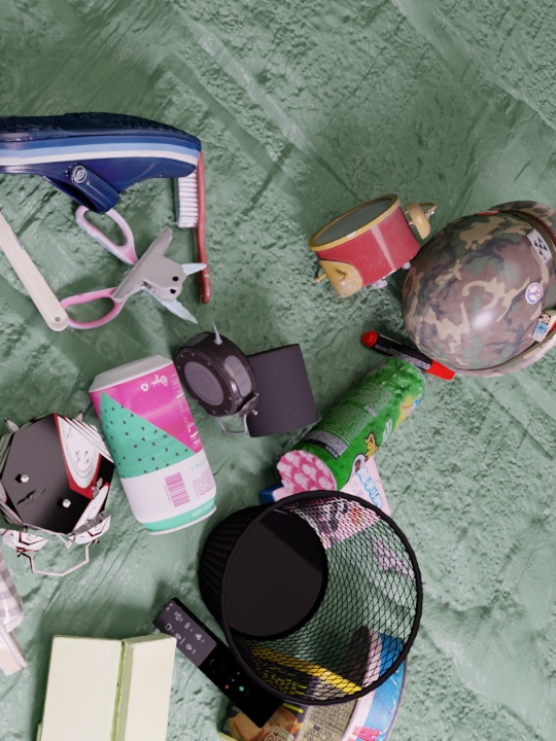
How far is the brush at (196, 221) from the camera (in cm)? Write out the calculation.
Edge pixels: (200, 152), (207, 304)
Real size across the line of sight ≈ 16.5 cm
Apparent size = √((207 - 200)² + (304 - 152)²) = 152 px
Focal length ≈ 940 px
Distance = focal length · real size / apparent size = 940 · 16.5 / 152 = 102.0 cm
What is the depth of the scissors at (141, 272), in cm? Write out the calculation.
Edge pixels: (66, 322), (197, 321)
Real size across the line of sight ≈ 13.5 cm
Apparent size = √((197 - 66)² + (322 - 321)²) = 131 px
Distance = focal length · real size / apparent size = 940 · 13.5 / 131 = 96.9 cm
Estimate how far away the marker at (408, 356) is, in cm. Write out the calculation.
Edge pixels: (361, 335), (455, 375)
Real size across the line of sight ≈ 12.8 cm
Apparent size = √((455 - 361)² + (375 - 335)²) = 102 px
Distance = focal length · real size / apparent size = 940 · 12.8 / 102 = 118.0 cm
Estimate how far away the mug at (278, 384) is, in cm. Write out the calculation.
Edge pixels: (283, 346), (283, 433)
Real size across the line of sight ≈ 9.8 cm
Apparent size = 433 - 346 = 87 px
Distance = focal length · real size / apparent size = 940 · 9.8 / 87 = 105.9 cm
